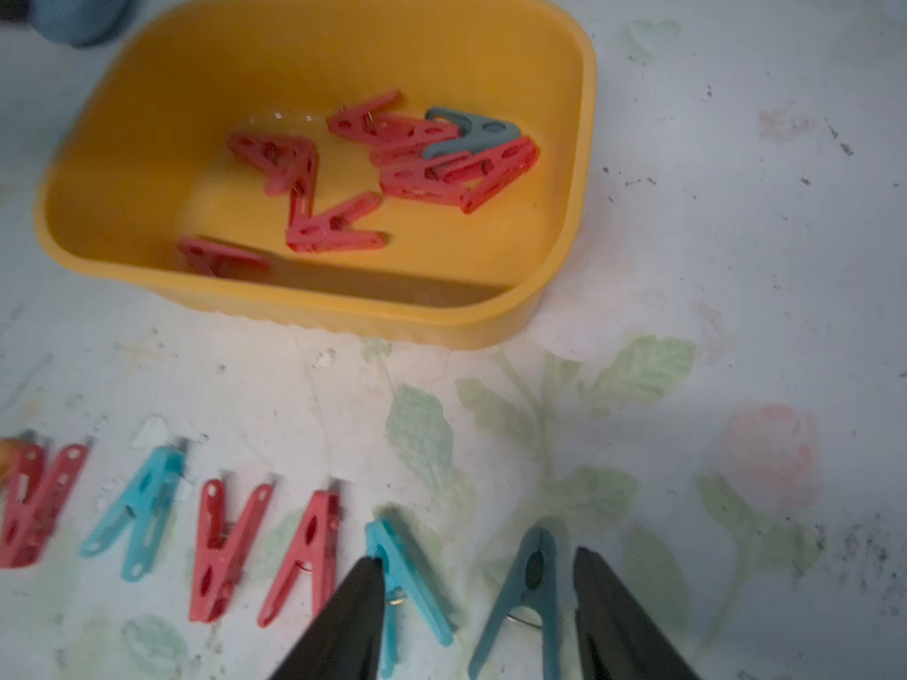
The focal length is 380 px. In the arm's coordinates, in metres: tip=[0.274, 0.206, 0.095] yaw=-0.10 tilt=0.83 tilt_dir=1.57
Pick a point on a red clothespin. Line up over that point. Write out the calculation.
Red clothespin: pixel (223, 544)
Spot straight below the gripper: (491, 542)
Gap right in the picture ≈ -0.126 m
Gap up in the picture ≈ -0.003 m
Picture right, in the arm's axes = (cos(yaw), sin(yaw)) = (cos(-0.10), sin(-0.10)) = (0.995, -0.100)
Picture up, in the arm's axes = (-sin(yaw), cos(yaw)) = (0.100, 0.995)
Move = gap right × picture right + gap up × picture up = -0.126 × (0.995, -0.100) + (-0.003) × (0.100, 0.995) = (-0.126, 0.010) m
New position = tip + move = (0.274, 0.206) + (-0.126, 0.010) = (0.148, 0.216) m
Length of the move = √((-0.126)² + 0.010²) = 0.126 m
Already lined up (within 0.02 m)? 0.126 ≥ 0.02, so no
